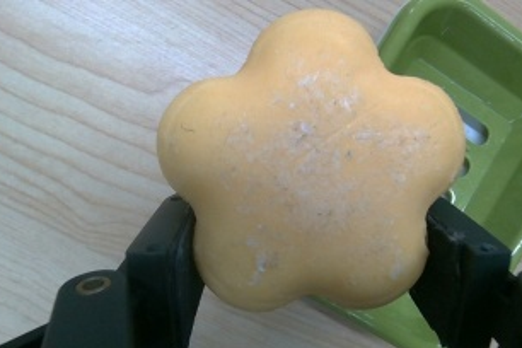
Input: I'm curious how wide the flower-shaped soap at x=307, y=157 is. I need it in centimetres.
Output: 6.1cm
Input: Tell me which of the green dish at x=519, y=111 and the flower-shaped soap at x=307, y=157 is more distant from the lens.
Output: the green dish
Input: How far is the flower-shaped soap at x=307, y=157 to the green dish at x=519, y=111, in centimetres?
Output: 15.1cm
